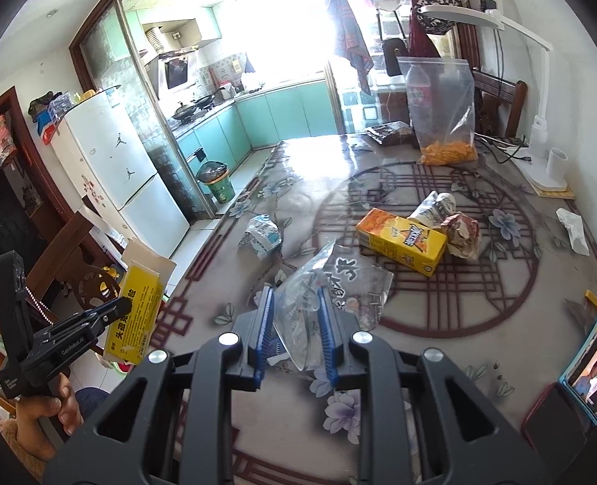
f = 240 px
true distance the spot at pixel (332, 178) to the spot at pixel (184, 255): 62.3 inches
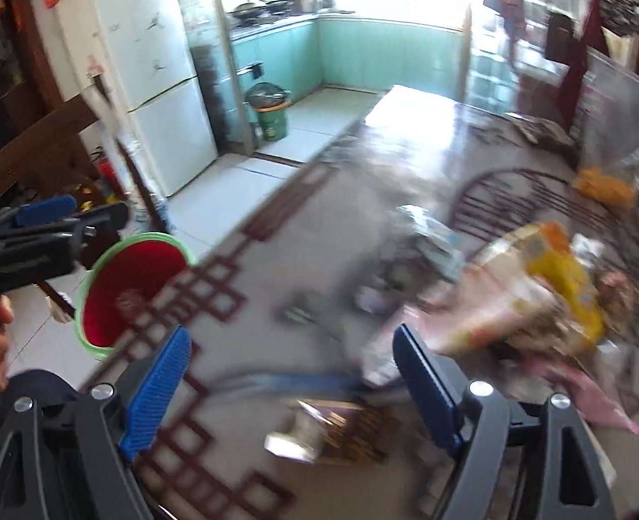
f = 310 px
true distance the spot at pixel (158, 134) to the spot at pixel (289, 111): 49.3 inches
